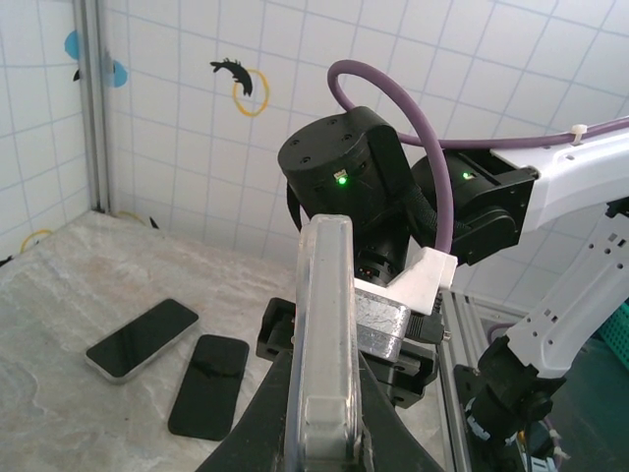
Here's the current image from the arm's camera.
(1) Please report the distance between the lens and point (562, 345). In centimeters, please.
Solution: It's about 42.5 cm away.
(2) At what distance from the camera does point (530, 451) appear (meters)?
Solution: I'd say 0.528 m.
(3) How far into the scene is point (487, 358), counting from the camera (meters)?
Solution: 0.497 m or so.
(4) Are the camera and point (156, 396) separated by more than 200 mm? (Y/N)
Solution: Y
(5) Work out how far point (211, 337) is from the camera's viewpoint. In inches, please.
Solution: Estimated at 21.9 in.
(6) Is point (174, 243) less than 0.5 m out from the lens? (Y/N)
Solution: N
